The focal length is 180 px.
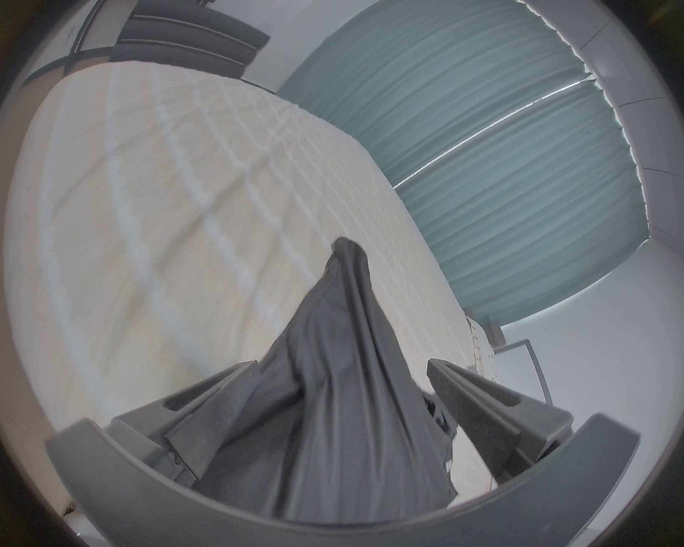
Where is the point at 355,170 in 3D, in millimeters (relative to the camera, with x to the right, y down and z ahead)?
(58, -393, 647)

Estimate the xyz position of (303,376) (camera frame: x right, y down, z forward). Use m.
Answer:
(-0.036, 0.099, 0.164)

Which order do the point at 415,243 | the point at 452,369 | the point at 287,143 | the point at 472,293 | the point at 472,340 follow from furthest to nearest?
1. the point at 472,293
2. the point at 472,340
3. the point at 415,243
4. the point at 287,143
5. the point at 452,369

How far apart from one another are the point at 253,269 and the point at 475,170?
1.684 metres

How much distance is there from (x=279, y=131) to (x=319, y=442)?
1.771 ft

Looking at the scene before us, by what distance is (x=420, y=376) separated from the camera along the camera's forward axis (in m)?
0.341

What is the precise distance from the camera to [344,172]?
1.741 feet

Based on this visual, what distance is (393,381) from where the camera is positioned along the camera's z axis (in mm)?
254

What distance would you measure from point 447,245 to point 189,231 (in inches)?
67.58

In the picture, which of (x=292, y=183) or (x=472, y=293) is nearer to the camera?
(x=292, y=183)

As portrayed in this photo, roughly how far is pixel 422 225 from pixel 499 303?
3.676 feet

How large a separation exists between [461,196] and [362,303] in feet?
4.940

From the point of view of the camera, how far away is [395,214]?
2.619 feet

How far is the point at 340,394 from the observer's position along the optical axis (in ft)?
0.603

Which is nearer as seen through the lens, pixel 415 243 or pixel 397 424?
pixel 397 424

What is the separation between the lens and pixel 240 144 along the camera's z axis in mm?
233

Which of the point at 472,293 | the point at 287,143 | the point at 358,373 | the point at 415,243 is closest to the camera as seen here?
the point at 358,373

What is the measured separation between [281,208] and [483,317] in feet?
7.032

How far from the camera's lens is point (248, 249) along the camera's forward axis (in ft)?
0.597

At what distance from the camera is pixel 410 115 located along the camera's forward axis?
1.158 m

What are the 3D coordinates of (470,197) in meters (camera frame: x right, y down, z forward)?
(1.037, -0.613, 1.229)

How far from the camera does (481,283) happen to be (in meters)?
1.474

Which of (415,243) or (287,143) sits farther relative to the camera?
(415,243)
